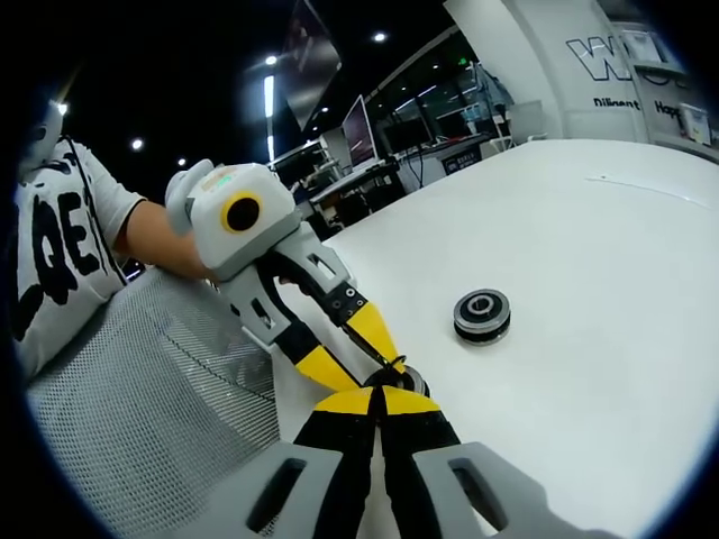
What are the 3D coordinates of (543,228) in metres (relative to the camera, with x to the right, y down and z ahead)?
(0.205, -0.056, 0.223)

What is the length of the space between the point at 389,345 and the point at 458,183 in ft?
1.754

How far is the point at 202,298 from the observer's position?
0.243 metres

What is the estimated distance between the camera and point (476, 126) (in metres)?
1.913

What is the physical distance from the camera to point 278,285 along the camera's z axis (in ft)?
1.511

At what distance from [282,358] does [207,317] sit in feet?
0.339

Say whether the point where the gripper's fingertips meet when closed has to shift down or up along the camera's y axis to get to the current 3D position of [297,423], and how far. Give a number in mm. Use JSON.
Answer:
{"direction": "down", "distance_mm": 52}

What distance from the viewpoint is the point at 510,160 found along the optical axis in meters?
0.573

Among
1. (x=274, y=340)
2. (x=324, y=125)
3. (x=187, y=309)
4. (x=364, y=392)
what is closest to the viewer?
(x=364, y=392)

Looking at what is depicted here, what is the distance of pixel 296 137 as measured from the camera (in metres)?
4.150

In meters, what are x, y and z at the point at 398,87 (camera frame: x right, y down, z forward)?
(0.488, -3.271, 3.146)

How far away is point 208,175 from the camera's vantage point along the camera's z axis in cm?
12.5

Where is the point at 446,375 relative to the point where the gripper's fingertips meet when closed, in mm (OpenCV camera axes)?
(46, 4, 14)

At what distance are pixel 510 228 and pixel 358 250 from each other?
10.12 inches

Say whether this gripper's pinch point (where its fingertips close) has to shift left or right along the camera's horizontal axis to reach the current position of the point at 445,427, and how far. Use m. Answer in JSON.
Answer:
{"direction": "right", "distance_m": 0.022}

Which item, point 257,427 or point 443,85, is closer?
point 257,427

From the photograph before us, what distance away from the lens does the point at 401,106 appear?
3.408 meters

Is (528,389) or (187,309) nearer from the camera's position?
(528,389)

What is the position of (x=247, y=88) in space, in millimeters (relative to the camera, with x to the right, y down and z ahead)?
(-1564, -2395, 2011)

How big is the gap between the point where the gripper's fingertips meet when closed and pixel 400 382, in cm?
1.5

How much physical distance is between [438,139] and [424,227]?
255.0 centimetres

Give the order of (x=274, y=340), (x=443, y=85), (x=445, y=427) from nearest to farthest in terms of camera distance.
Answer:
(x=445, y=427) < (x=274, y=340) < (x=443, y=85)

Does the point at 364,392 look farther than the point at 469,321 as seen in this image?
No

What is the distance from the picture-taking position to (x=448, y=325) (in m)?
0.178

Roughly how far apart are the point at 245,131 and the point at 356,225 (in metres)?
3.931

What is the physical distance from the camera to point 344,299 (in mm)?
149

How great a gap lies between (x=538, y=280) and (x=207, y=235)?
248 millimetres
